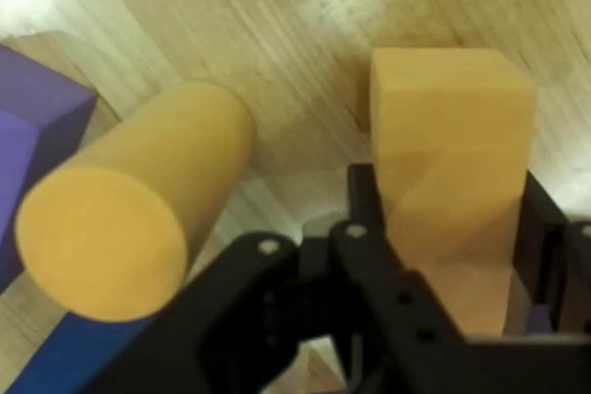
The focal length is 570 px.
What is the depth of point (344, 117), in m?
0.193
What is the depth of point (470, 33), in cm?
18.1
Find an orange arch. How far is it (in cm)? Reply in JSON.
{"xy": [452, 117], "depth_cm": 13.8}
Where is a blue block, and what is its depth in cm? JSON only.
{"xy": [63, 367], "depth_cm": 17.6}
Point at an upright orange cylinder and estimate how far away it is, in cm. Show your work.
Pixel: (105, 241)
Endpoints: (99, 136), (193, 262)
Size in the image = sqrt((193 - 99)^2 + (262 - 136)^2) = 157 px
True size: about 3.7 cm
Depth = focal length * true size / size in the image = 570 * 3.7 / 157 = 13.4 cm
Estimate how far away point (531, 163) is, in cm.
19.4
